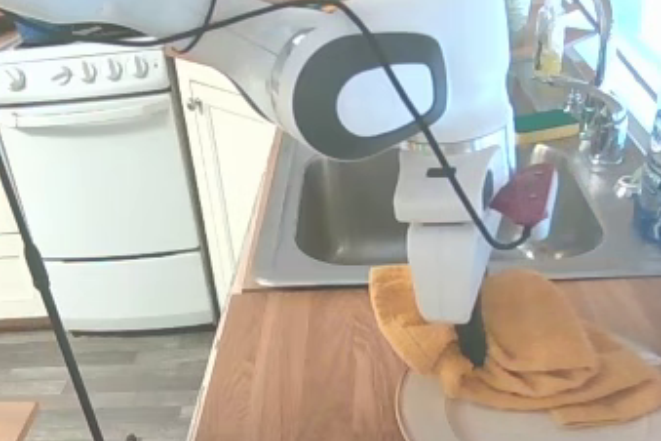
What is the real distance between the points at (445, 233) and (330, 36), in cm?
15.9
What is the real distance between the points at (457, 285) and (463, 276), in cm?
0.9
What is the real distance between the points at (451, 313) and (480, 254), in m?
0.072
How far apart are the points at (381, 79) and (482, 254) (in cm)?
18.8
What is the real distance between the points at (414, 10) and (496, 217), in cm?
22.7
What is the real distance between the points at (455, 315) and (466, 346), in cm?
12.7
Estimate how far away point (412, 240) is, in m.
0.556
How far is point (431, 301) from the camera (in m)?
0.564
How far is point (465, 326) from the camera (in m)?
0.663
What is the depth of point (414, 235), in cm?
55.6
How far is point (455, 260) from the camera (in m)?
0.544
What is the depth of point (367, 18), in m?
0.505
